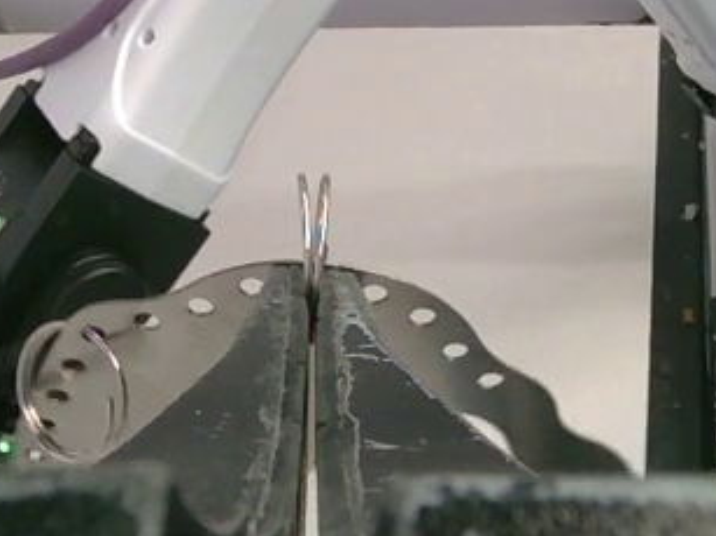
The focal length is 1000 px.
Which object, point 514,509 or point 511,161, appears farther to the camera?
point 511,161

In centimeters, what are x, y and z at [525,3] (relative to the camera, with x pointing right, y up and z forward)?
(15.4, 24.3, 90.5)

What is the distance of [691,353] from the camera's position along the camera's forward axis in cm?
58.2

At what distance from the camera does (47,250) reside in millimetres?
304

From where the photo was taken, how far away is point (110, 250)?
315 millimetres

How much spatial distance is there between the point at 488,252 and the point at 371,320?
1.785 ft

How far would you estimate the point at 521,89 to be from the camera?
0.786 m

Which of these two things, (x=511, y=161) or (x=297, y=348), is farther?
(x=511, y=161)

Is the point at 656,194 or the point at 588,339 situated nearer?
the point at 588,339

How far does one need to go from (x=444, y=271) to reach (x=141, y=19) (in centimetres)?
37.7

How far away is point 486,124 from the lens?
759 mm

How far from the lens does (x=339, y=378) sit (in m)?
0.102

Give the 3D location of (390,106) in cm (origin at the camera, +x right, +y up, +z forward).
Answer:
(2.6, 13.0, 79.5)

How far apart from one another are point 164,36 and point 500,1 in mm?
659

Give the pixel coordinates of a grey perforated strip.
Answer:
[430,332]

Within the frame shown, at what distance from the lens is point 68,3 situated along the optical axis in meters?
1.020

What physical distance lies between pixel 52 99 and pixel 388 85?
1.699 ft

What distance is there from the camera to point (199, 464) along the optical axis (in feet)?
0.265

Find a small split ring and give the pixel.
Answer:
(75, 383)
